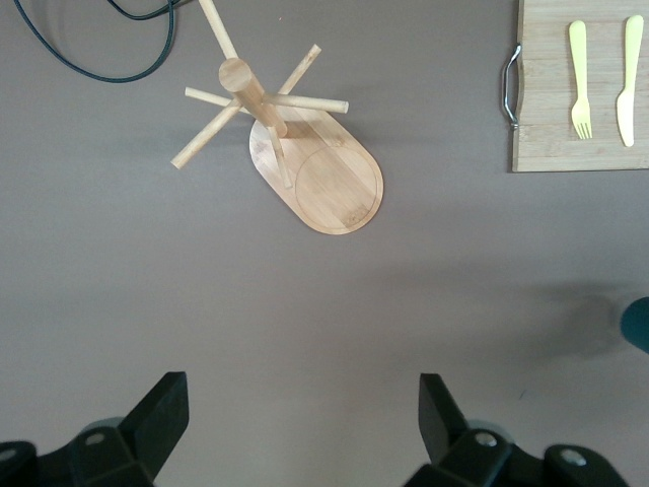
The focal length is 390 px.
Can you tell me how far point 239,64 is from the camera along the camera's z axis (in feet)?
0.938

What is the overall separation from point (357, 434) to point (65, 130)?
0.653 m

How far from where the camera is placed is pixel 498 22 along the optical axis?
0.556 metres

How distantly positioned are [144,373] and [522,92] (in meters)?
0.717

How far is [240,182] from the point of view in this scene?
585mm

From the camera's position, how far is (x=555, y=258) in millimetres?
608

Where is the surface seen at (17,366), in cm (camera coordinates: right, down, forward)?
(-49.5, 19.0, 62.3)

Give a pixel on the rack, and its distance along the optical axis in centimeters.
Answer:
(305, 153), 57.0 centimeters

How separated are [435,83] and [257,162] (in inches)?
11.15

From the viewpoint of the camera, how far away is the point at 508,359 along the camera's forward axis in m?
0.632

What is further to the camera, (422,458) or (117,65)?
(422,458)

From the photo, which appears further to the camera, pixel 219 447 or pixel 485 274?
pixel 219 447

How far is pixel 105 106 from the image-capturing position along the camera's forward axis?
0.566 meters

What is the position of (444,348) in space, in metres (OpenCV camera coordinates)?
(0.187, 0.161, 0.628)

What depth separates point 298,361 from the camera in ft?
2.062

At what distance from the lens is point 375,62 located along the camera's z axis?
56.2cm

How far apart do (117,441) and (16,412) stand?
28.71 inches
